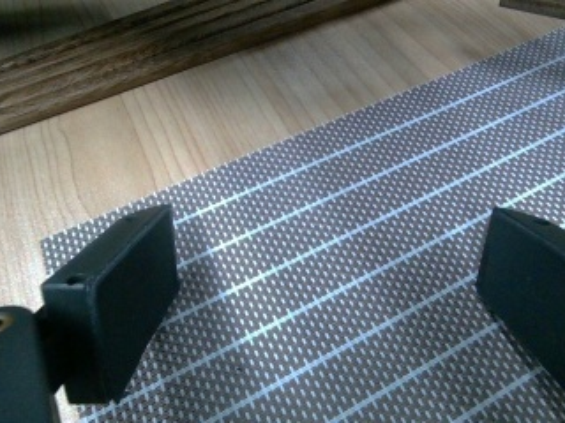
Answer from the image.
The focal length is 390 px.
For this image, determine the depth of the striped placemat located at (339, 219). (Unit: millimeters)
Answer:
110 mm
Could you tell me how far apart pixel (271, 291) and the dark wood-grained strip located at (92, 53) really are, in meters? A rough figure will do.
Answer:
0.11 m
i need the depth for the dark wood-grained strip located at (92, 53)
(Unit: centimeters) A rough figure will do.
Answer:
14 cm
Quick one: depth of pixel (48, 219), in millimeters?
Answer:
113 mm
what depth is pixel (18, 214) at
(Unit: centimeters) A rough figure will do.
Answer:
11 cm
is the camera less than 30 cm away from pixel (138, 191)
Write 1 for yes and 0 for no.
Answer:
1
